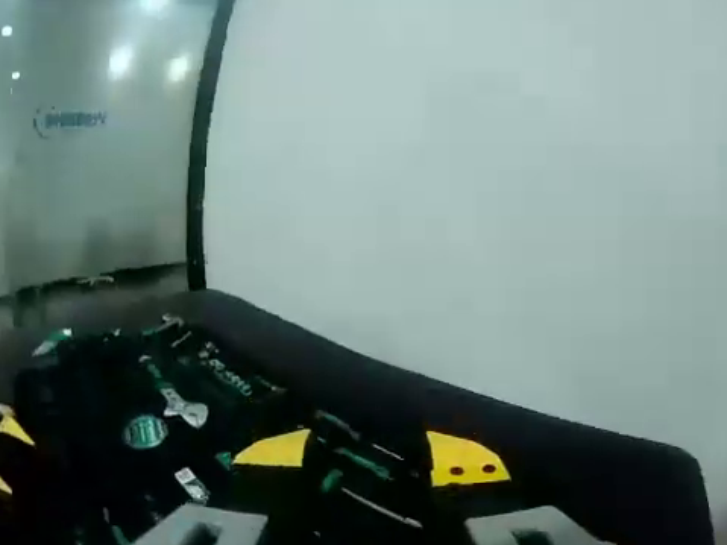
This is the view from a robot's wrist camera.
### how far between the point @ (181, 407) and the point @ (195, 380)
6.2 centimetres

### Measured from the camera, is the point @ (195, 380) farther than the point @ (181, 407)? Answer yes or no.
yes

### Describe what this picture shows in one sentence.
A gripper with yellow and grey parts is over a dark area holding assorted small green, silver and white items, with a large plain pale panel on the right and a shiny surface with bluish lettering at the upper left.

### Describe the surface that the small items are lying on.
They are on a dark, nearly black surface with a raised black edge.

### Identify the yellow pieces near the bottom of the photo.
They appear to be parts of the gripper that the camera is mounted on.

### For this image, determine the depth of the surface at (355, 93).
51.2 centimetres

